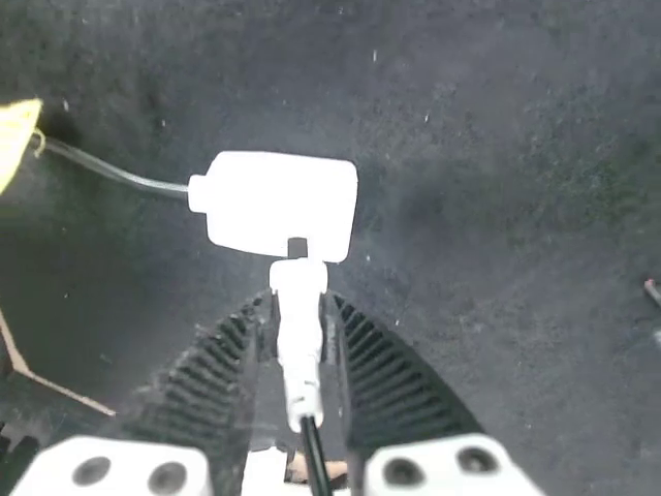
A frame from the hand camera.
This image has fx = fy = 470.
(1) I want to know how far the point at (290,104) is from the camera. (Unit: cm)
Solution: approximately 15.3 cm
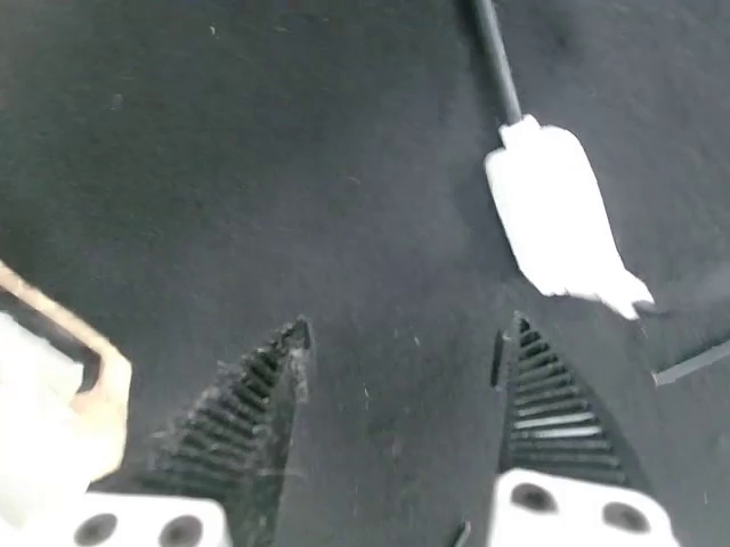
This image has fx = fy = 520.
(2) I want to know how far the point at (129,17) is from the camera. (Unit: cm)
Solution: approximately 15.8 cm
